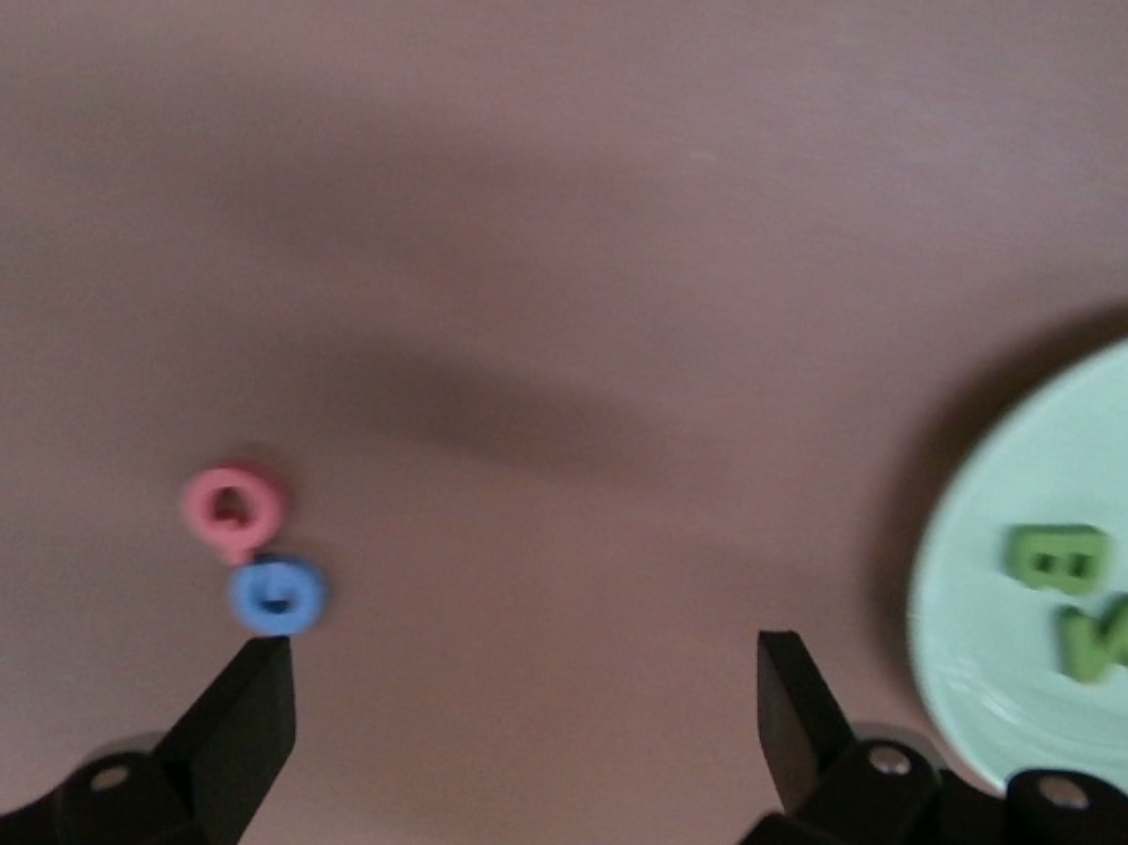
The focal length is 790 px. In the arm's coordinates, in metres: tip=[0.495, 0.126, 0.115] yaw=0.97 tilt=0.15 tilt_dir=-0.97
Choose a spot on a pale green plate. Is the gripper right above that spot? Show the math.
Pale green plate: at (1112, 448)
Where the gripper would land: (561, 441)
Error right in the image ≈ 0.191 m
Error up in the image ≈ -0.001 m
Image right, in the arm's axes = (cos(yaw), sin(yaw)) = (cos(0.97), sin(0.97)) = (0.565, 0.825)
Image up, in the arm's axes = (-sin(yaw), cos(yaw)) = (-0.825, 0.565)
Move = error right × image right + error up × image up = 0.191 × (0.565, 0.825) + (-0.001) × (-0.825, 0.565) = (0.109, 0.157) m
Target = tip + move = (0.495, 0.126) + (0.109, 0.157) = (0.604, 0.283) m
Length of the move = √(0.109² + 0.157²) = 0.191 m
Lined up (within 0.02 m)? 0.191 ≥ 0.02, so no
